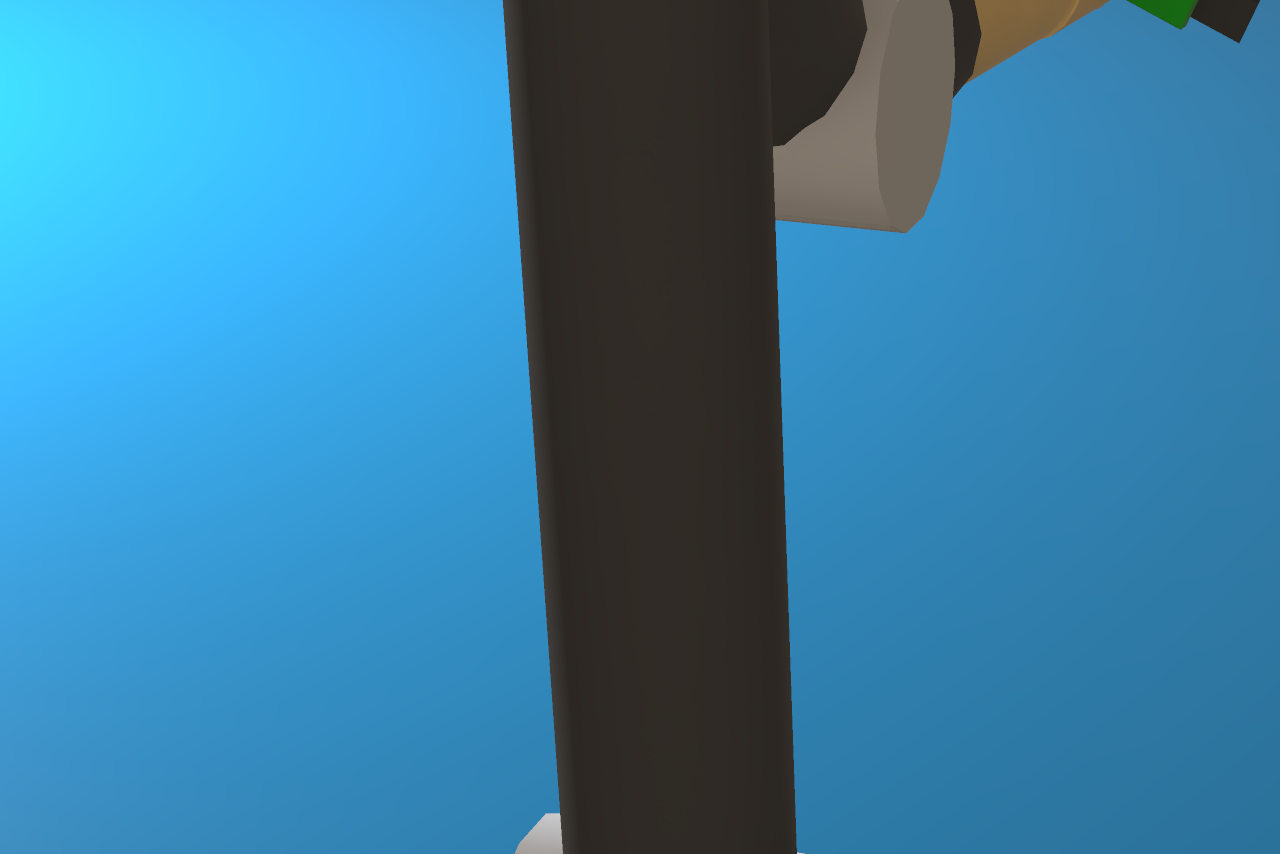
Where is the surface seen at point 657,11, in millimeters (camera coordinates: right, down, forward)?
(3, -77, 612)

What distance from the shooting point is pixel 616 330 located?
0.641m

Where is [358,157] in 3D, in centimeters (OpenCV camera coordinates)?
(-15.3, -14.7, 180.6)

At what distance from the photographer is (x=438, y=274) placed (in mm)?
1608

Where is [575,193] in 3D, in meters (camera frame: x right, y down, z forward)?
(-0.012, -0.044, 0.631)

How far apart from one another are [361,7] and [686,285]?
153.5 centimetres

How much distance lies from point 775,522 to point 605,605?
0.128 feet

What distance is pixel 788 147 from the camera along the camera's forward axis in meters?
0.809

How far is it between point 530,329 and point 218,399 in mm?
803

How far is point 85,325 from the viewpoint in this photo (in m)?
1.541

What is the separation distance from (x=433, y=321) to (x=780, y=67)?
785 mm

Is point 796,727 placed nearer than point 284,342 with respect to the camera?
Yes

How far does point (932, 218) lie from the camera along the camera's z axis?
168.7 cm

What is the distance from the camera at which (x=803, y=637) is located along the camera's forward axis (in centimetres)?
119.9

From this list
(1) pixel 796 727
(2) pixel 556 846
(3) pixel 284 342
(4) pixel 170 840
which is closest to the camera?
(2) pixel 556 846

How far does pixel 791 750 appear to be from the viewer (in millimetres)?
705

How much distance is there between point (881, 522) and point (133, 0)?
1.015 m

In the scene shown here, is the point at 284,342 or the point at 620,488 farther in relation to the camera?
the point at 284,342

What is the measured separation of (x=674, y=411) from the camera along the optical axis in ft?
2.125

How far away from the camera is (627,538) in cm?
66.1

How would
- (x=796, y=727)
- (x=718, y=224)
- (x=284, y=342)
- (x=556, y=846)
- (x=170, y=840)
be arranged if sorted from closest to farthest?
(x=718, y=224) < (x=556, y=846) < (x=170, y=840) < (x=796, y=727) < (x=284, y=342)

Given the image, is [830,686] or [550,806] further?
[830,686]

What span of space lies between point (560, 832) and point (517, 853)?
0.039ft
